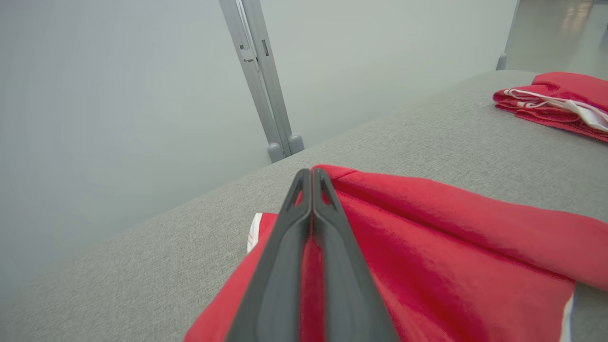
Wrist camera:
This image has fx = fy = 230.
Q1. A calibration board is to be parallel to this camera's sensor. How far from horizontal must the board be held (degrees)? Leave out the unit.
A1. 55

